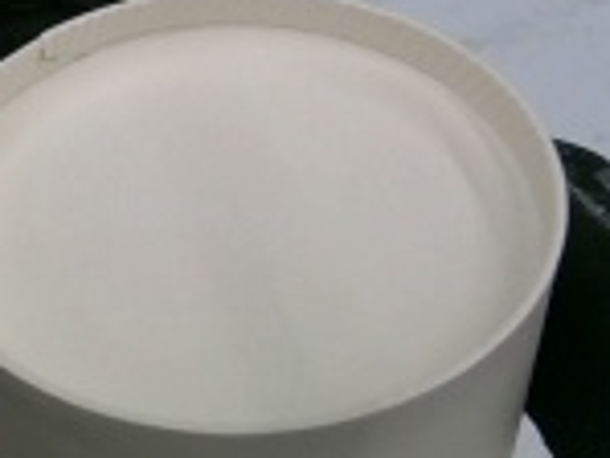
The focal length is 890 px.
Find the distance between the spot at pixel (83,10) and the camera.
16.0 centimeters

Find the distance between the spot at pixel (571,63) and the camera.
40.6 centimeters

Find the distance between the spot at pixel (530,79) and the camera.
39.5 centimeters

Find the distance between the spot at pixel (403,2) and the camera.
45.2 centimeters

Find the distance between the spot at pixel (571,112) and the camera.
37.6 centimeters

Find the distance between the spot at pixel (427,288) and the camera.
7.7 centimeters

